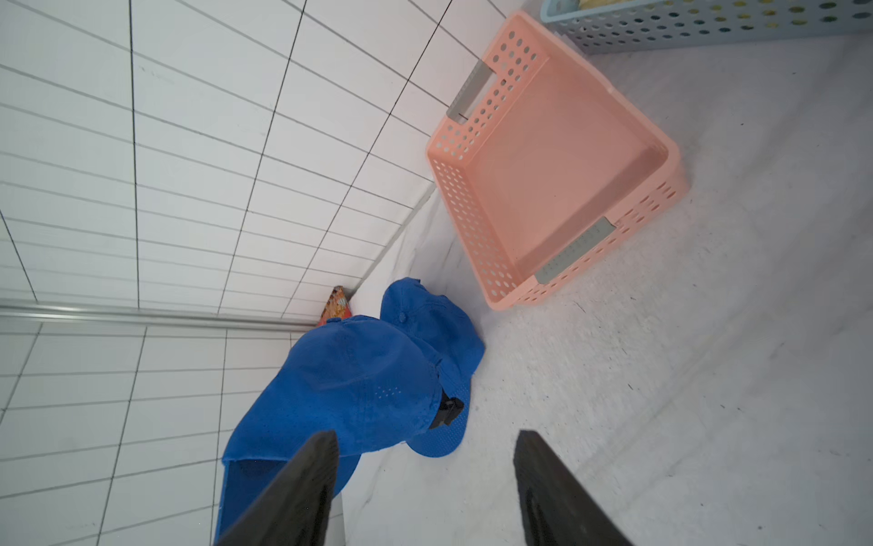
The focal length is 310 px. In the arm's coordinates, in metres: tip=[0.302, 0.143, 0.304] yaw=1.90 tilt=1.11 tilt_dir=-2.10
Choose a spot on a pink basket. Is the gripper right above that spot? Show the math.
Pink basket: at (556, 167)
Where the gripper would land: (693, 400)
Offset right in the image: about -0.088 m
Offset up in the image: about 0.258 m
Image right, in the arm's axes = (cos(yaw), sin(yaw)) = (cos(1.90), sin(1.90)) = (-0.323, 0.946)
Image up, in the arm's axes = (-sin(yaw), cos(yaw)) = (-0.946, -0.323)
Move = offset right * image right + offset up * image up = -0.088 * (-0.323, 0.946) + 0.258 * (-0.946, -0.323) = (-0.216, -0.167) m
Target = tip + move = (0.302, 0.143) + (-0.216, -0.167) = (0.086, -0.024) m
Length of the move = sqrt((-0.216)^2 + (-0.167)^2) = 0.273 m
Lined up (within 0.02 m)? 0.273 >= 0.02, so no
